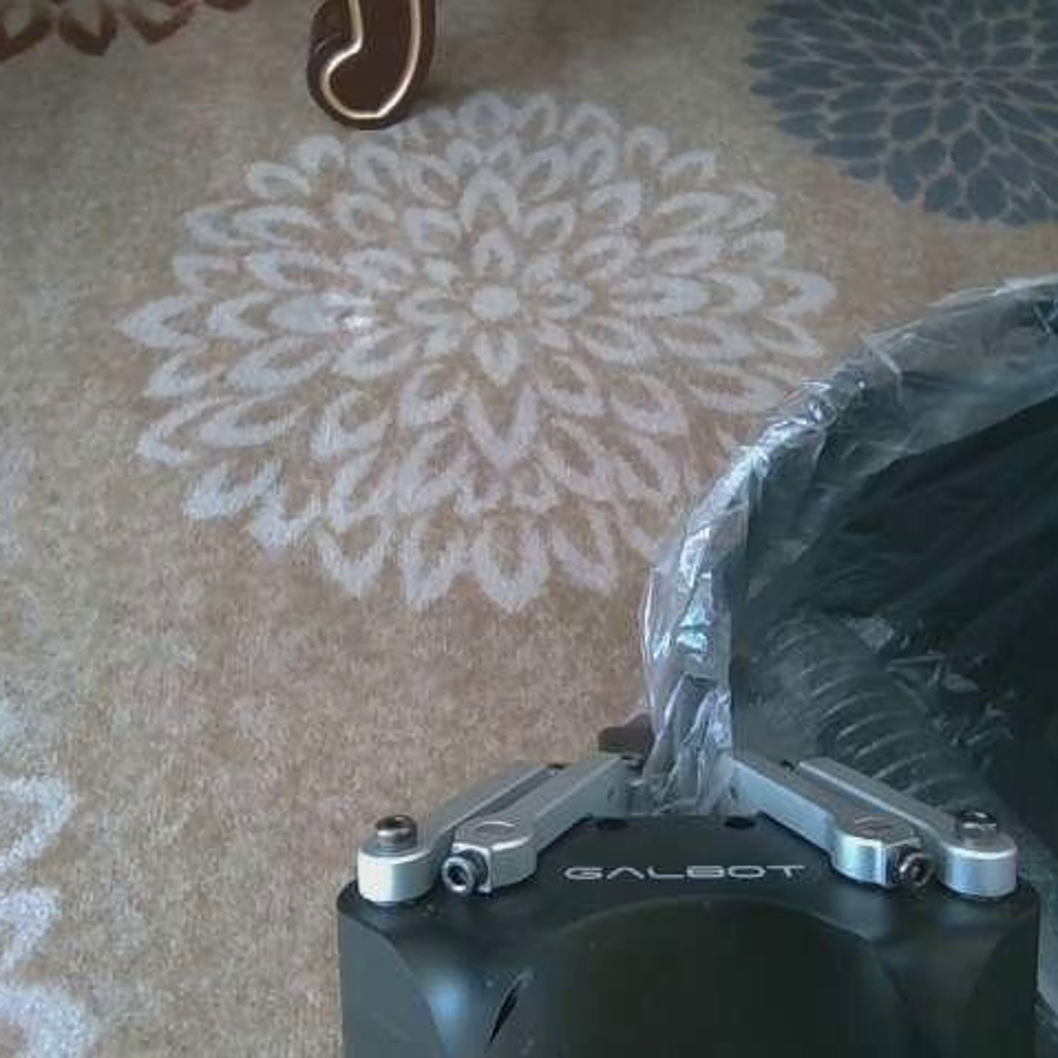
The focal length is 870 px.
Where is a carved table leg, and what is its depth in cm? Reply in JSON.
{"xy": [369, 49], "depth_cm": 60.6}
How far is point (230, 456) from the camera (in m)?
0.499
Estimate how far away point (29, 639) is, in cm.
43.5
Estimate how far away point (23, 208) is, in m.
0.584
